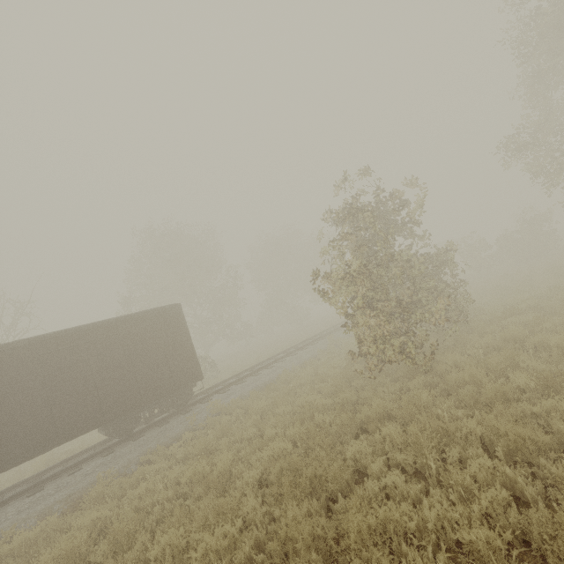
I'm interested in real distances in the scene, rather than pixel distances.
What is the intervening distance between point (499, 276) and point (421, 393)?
65.5 feet

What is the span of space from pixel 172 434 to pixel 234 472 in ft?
17.4

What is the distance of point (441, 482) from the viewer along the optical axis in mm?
4707

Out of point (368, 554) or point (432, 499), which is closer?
point (368, 554)

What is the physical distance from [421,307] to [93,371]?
40.5ft

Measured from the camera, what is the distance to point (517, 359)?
7.29 m

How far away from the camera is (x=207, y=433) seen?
34.4 ft

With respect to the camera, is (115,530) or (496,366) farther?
(496,366)

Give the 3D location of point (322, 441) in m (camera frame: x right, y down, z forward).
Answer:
(0.97, 3.79, 6.68)

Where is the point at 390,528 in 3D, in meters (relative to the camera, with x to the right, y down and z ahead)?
(1.45, 3.29, 3.76)

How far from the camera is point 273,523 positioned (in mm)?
4977

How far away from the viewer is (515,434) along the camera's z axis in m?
4.49

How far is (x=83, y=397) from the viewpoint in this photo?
10000mm

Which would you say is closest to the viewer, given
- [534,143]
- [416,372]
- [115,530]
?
[115,530]

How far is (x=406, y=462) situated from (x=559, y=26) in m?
18.8

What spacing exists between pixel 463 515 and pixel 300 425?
14.7ft

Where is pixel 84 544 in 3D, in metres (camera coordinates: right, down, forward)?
(-3.81, 5.05, 5.43)

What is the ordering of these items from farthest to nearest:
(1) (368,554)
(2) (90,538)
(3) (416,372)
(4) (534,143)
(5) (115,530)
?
1. (4) (534,143)
2. (3) (416,372)
3. (2) (90,538)
4. (5) (115,530)
5. (1) (368,554)

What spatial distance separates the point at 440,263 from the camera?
12.0m

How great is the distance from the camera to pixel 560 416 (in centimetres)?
468

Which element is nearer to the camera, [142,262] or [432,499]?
[432,499]

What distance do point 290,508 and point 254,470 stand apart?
2172 mm

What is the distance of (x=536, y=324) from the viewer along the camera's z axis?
891cm
